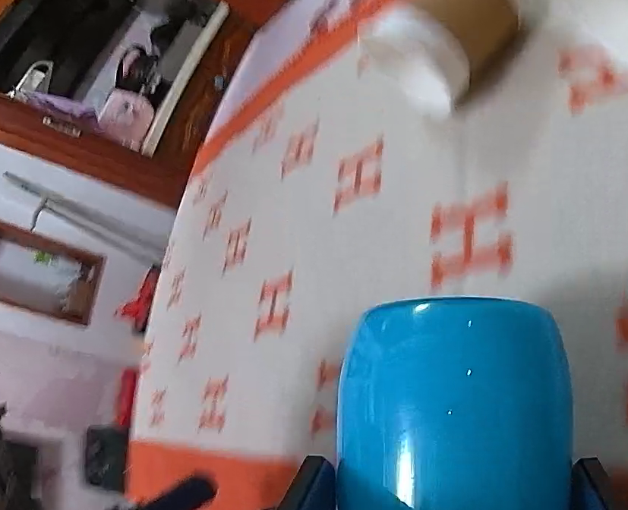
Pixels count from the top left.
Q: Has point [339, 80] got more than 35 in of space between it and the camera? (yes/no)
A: No
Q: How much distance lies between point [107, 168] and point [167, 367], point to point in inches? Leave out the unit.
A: 41.6
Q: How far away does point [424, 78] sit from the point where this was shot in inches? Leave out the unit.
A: 10.5
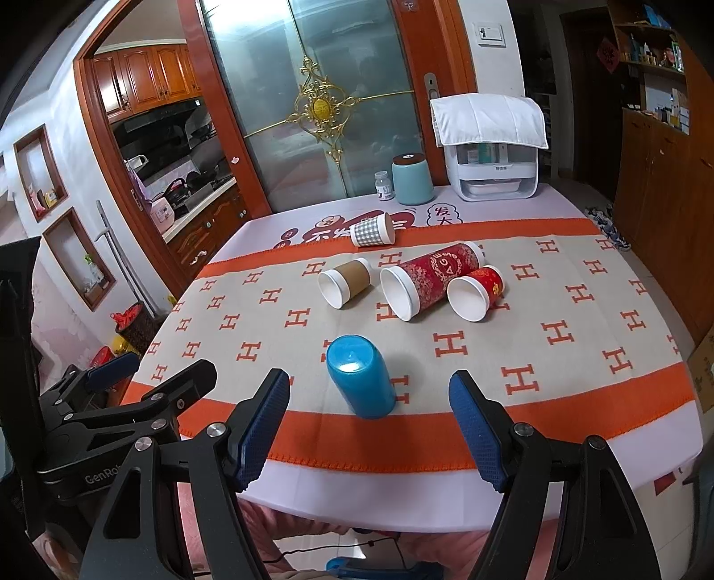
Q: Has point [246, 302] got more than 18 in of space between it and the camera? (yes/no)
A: Yes
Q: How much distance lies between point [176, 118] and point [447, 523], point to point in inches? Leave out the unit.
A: 114.0
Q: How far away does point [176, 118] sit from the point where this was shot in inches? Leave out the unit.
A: 59.8
